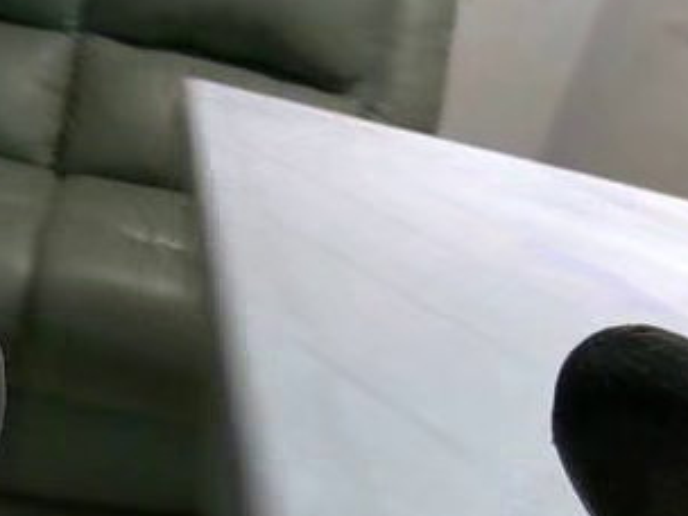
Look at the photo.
**Question:** ok so the surface at (408,177) and the surface at (446,286), which one is further away from the camera in this shot
Answer in JSON.
**Answer:** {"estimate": "surface at (408,177)"}

**Question:** Depth of the surface at (397,505) from the viewer (centimetres)? Answer in JSON.
**Answer:** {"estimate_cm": 28.2}

**Question:** Give me the depth of the surface at (265,442). (in centimetres) Answer in JSON.
**Answer:** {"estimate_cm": 29.0}

**Question:** How much is the distance from the surface at (408,177) to the surface at (397,505) (centimetres)? Answer in JSON.
**Answer:** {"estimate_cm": 46.6}

